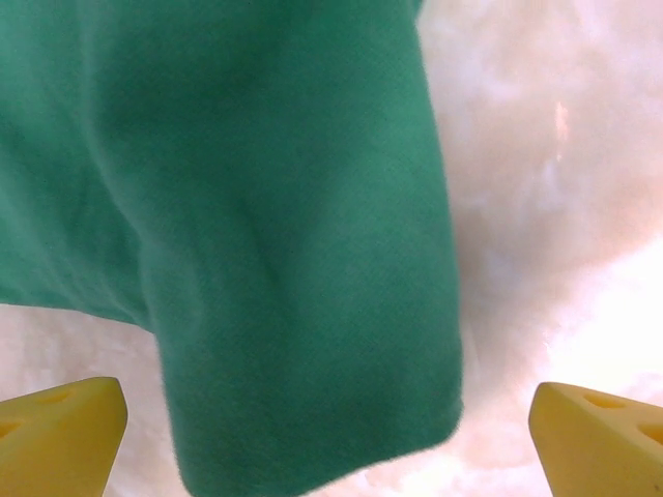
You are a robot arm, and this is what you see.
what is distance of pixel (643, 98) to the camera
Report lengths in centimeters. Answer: I'd estimate 10.6 cm.
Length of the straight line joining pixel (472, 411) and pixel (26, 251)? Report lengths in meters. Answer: Approximately 0.200 m.
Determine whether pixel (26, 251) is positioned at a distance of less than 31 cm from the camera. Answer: Yes
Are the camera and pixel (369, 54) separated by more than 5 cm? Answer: Yes
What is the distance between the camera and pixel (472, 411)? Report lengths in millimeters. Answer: 150 mm or so.
